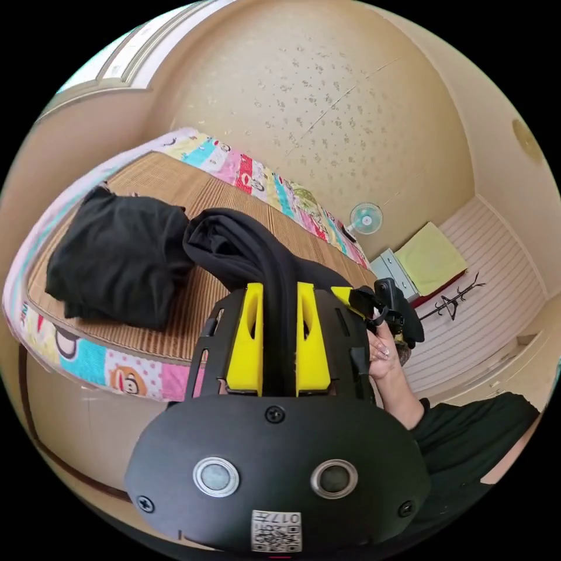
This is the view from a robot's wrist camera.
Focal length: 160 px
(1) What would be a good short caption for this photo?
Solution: A gripper holds dark fabric over a bed in a small room.
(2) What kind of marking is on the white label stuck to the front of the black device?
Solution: A QR code with printed characters
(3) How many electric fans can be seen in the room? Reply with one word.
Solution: One
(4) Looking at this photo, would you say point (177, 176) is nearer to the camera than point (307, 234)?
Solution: Yes
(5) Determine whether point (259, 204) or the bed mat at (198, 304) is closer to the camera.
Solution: The bed mat at (198, 304)
